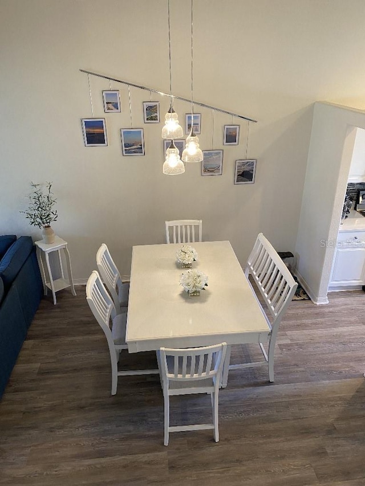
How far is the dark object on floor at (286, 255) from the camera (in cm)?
452.3
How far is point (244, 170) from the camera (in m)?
4.102
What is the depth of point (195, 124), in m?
3.824
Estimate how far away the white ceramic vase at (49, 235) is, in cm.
396.3
